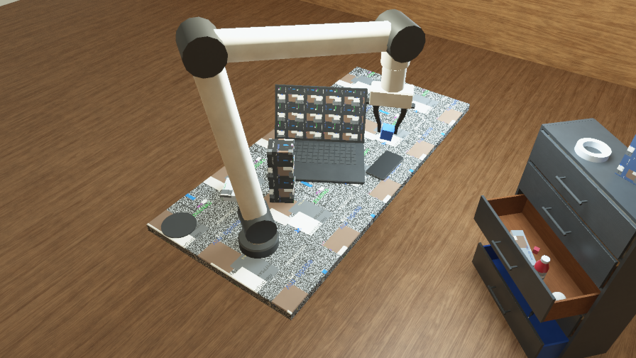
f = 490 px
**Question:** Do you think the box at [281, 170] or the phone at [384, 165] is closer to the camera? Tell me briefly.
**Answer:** Going with the box.

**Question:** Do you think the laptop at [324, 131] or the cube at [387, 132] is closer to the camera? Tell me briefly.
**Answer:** Going with the cube.

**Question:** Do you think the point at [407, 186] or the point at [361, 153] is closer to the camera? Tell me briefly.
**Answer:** Going with the point at [361, 153].

